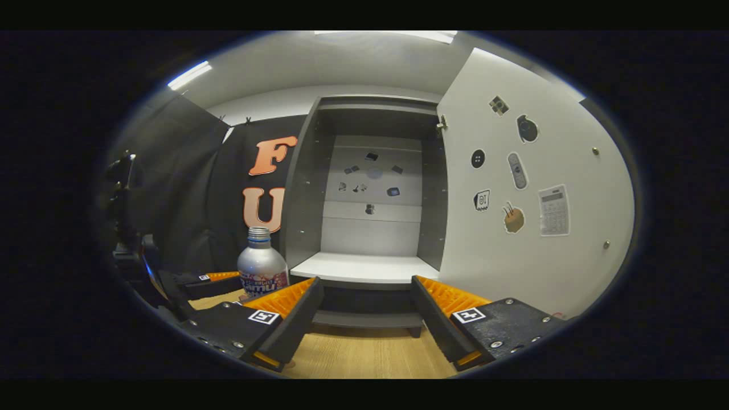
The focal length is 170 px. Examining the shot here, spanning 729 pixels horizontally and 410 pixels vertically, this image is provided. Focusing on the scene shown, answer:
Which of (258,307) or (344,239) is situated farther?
(344,239)

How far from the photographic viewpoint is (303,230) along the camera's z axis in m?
0.50

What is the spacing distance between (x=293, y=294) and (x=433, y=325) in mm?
103

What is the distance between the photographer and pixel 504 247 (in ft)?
0.57

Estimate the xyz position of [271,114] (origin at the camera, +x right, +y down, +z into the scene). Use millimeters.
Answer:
(-656, -827, 825)

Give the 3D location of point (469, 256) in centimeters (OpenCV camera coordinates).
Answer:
(19.6, 8.1, 27.1)

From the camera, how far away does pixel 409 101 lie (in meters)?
0.42

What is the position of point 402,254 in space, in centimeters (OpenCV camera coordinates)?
(15.9, 17.4, 70.8)

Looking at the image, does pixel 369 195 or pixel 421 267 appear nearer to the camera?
pixel 421 267

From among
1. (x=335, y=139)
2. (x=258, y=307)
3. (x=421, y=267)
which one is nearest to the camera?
(x=258, y=307)

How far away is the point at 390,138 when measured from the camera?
71.2 centimetres

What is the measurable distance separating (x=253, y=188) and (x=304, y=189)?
0.62 m

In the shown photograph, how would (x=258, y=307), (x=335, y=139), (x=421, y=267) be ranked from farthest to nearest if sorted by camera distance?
(x=335, y=139), (x=421, y=267), (x=258, y=307)

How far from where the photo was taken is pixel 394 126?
0.57 meters

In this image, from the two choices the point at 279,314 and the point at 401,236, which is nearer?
the point at 279,314

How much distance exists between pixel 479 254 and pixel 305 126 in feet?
1.75

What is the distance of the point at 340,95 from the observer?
0.41 m

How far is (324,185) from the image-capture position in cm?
66.1

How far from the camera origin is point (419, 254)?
2.166ft

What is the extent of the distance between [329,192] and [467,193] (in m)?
0.55

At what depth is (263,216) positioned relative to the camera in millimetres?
847

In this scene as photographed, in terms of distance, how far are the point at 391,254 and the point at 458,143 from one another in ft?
1.79

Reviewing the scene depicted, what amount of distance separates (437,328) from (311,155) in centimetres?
53.5
